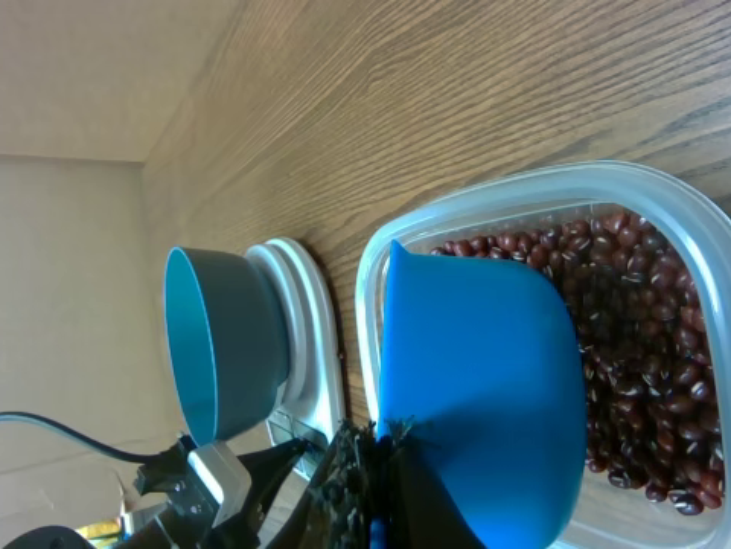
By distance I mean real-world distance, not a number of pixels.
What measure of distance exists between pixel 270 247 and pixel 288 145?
3.96 inches

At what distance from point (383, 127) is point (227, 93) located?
329mm

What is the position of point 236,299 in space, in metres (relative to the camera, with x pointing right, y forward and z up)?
(-0.093, 0.363, -0.018)

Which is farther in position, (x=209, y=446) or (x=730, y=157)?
(x=209, y=446)

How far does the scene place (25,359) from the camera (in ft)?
3.223

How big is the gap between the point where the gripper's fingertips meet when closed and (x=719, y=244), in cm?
8.5

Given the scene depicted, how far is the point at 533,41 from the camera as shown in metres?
0.219

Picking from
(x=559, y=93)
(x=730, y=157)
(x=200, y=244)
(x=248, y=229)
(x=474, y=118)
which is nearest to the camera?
(x=730, y=157)

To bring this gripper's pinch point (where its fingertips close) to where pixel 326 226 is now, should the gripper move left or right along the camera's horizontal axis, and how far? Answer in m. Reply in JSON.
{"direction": "left", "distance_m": 0.036}

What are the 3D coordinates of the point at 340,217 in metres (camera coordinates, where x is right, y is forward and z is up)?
(-0.019, 0.383, 0.044)

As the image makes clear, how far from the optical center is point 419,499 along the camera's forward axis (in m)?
0.064

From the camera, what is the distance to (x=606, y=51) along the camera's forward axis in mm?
191

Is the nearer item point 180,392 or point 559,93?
point 559,93

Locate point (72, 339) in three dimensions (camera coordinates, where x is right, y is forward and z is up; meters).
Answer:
(-0.600, 1.034, -0.133)

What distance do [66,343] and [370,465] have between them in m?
1.134

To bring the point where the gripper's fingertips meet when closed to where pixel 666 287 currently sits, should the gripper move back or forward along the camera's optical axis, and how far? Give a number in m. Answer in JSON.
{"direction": "forward", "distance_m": 0.044}

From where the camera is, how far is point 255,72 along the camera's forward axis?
0.502 m

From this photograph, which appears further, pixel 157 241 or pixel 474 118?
pixel 157 241

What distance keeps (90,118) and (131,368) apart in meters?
0.554

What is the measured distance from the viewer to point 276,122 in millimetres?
470

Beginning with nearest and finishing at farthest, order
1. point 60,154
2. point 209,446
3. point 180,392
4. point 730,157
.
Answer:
point 730,157
point 209,446
point 180,392
point 60,154

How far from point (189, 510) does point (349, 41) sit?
0.340 meters

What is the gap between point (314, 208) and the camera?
41.8 cm

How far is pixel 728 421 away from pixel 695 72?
0.124 m

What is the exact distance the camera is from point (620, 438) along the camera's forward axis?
156 mm

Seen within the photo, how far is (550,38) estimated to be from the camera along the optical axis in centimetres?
21.2

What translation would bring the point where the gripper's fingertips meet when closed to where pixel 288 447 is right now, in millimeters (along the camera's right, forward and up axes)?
(-70, 331, -113)
